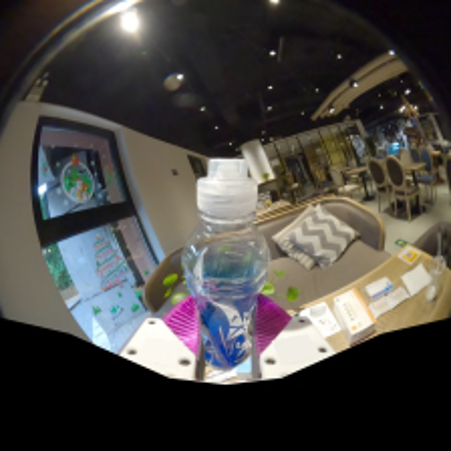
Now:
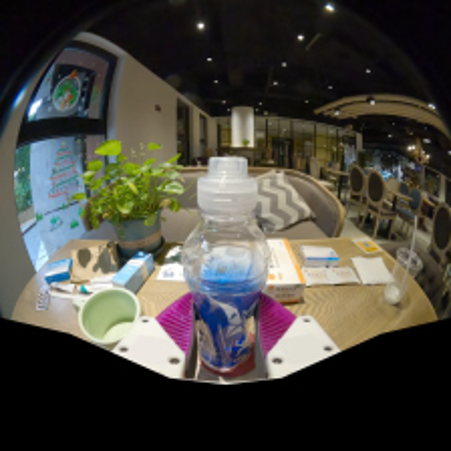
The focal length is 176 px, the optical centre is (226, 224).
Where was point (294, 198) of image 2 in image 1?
[338, 225]
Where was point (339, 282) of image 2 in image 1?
[396, 305]
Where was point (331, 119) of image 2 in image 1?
[329, 119]
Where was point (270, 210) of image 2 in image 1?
[322, 246]
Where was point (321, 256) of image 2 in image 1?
[381, 290]
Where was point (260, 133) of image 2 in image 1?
[275, 161]
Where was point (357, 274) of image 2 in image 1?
[407, 290]
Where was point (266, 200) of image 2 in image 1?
[315, 238]
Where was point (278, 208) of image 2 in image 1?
[328, 242]
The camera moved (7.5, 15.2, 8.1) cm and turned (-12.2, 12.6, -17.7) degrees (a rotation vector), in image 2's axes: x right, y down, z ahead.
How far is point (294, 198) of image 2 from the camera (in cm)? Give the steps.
Match in image 1: (338, 225)
Lens distortion: too large to triangulate
Depth ≈ 114.4 cm
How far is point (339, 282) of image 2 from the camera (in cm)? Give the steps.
Match in image 1: (396, 305)
Lens distortion: too large to triangulate
Depth ≈ 31.3 cm
